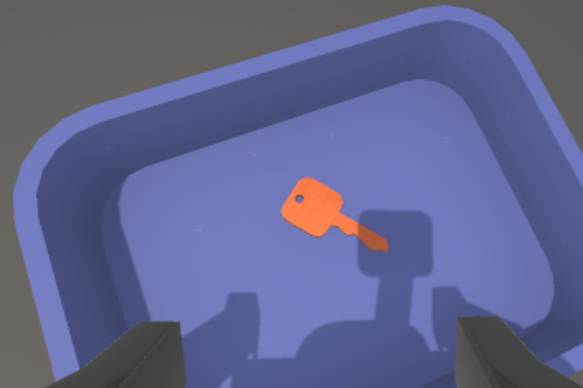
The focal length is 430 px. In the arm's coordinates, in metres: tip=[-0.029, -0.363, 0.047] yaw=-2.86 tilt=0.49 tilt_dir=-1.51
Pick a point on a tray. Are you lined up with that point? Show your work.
Tray: at (301, 309)
Spot straight below the gripper: (314, 339)
Error right in the picture ≈ -0.006 m
Error up in the picture ≈ 0.013 m
Picture right, in the arm's axes = (cos(yaw), sin(yaw)) = (cos(-2.86), sin(-2.86)) = (-0.961, -0.278)
Picture up, in the arm's axes = (-sin(yaw), cos(yaw)) = (0.278, -0.961)
Move = error right × picture right + error up × picture up = -0.006 × (-0.961, -0.278) + 0.013 × (0.278, -0.961) = (0.009, -0.011) m
Target = tip + move = (-0.029, -0.363) + (0.009, -0.011) = (-0.020, -0.374) m
Distance to move = √(0.009² + (-0.011)²) = 0.014 m
Lined up (within 0.02 m)? 0.014 < 0.02, so yes
